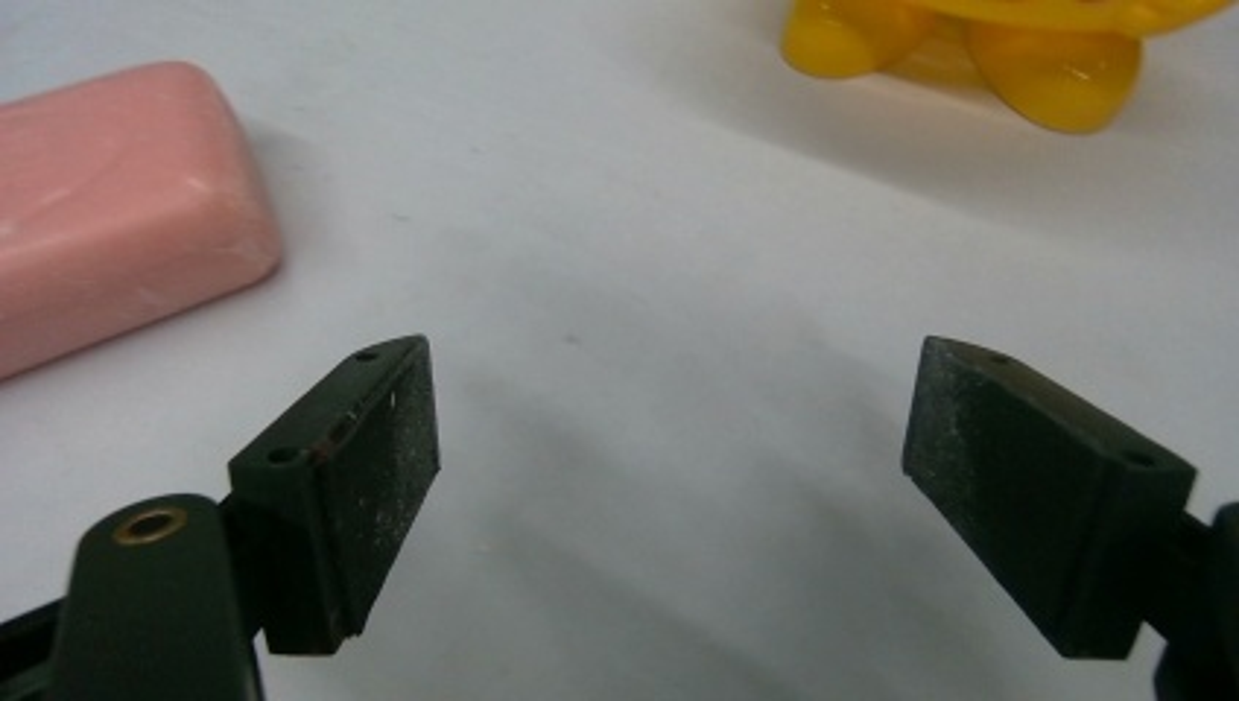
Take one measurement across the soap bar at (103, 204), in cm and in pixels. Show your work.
Actual size ≈ 5.3 cm
Endpoints: (59, 87), (148, 322)
Size in the image = √((148 − 59)² + (322 − 87)²) = 251 px
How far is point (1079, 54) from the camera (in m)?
0.15
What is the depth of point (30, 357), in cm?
12.6
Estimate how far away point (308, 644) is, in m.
0.06
